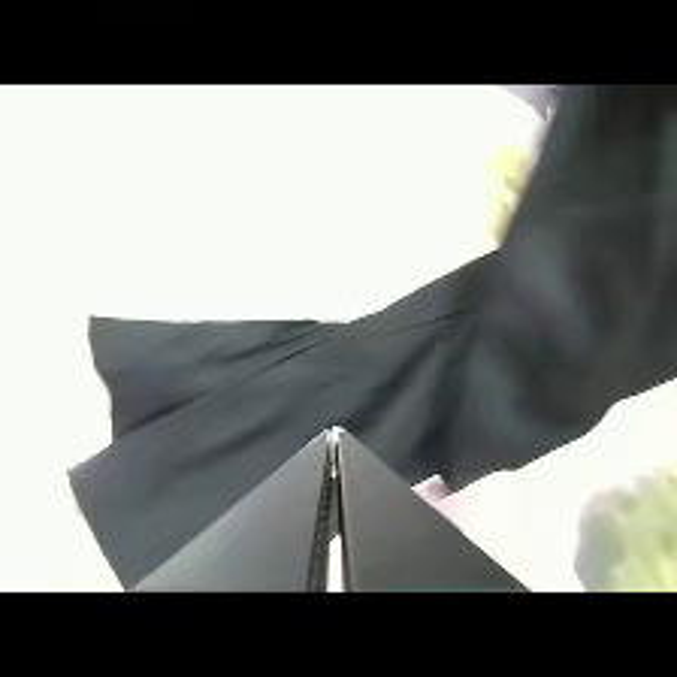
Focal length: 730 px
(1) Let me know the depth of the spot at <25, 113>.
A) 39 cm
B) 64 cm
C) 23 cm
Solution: B)
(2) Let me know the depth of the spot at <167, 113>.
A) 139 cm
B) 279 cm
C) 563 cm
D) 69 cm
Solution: D)
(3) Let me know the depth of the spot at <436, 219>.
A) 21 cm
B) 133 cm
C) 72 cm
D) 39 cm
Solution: C)
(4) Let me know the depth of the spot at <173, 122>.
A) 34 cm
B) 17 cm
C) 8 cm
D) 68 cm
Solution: D)
